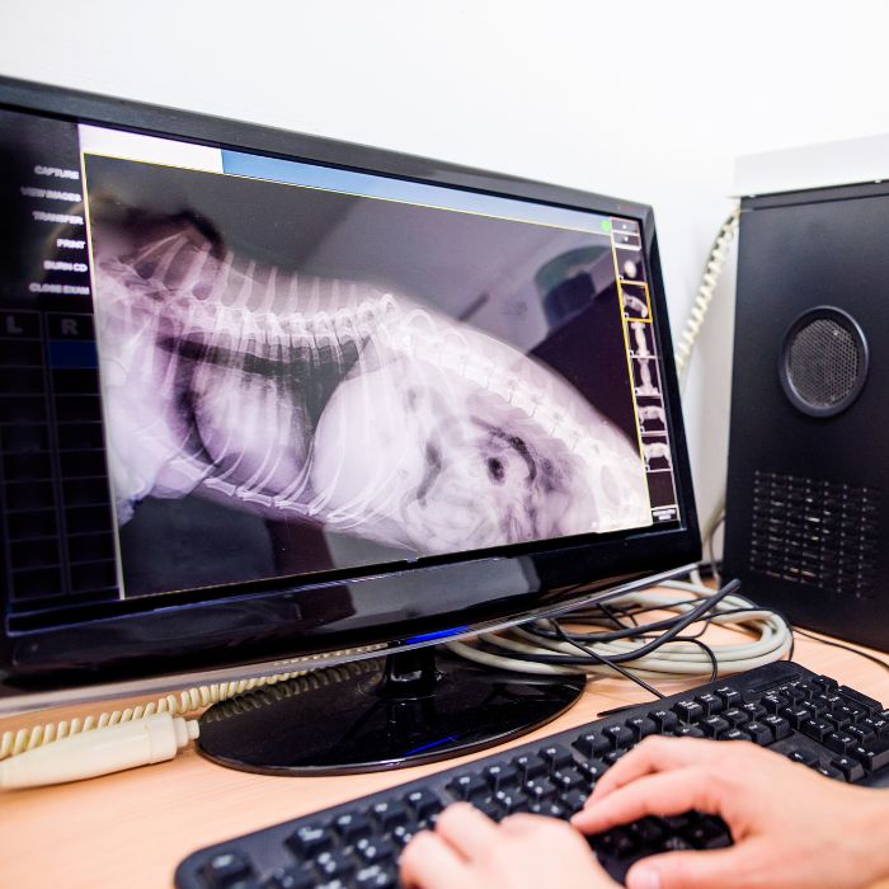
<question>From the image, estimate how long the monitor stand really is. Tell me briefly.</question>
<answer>I'd put the monitor stand at 8.7 inches.</answer>
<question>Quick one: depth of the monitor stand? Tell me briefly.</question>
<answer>27.4 inches.</answer>
